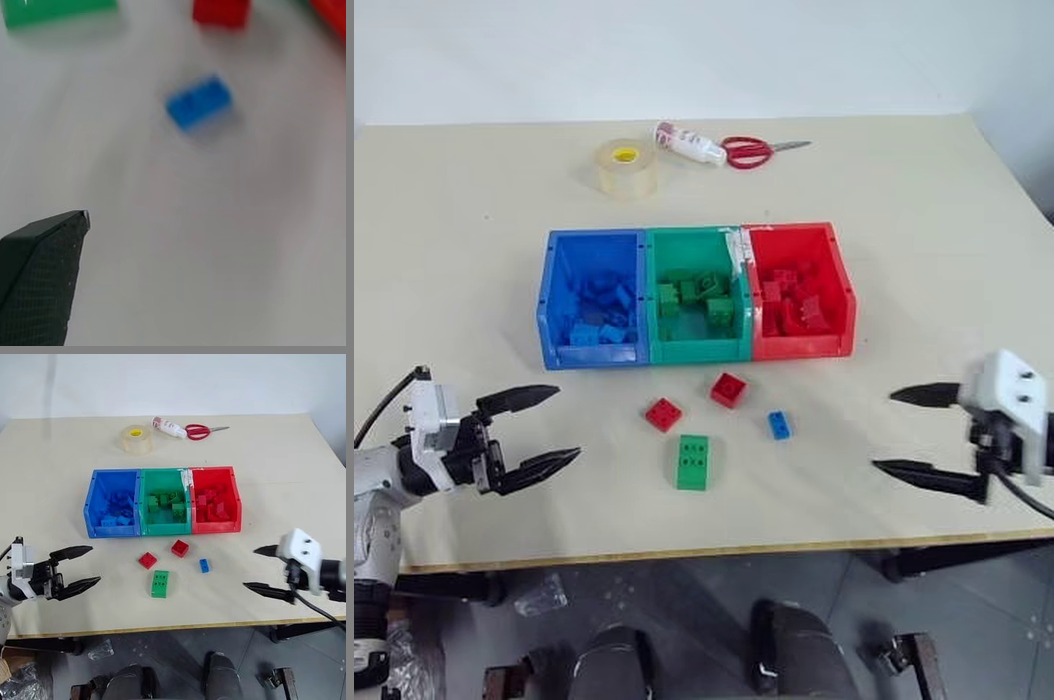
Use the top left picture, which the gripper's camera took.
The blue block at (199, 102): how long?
3.3 cm
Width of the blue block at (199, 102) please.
2.0 cm
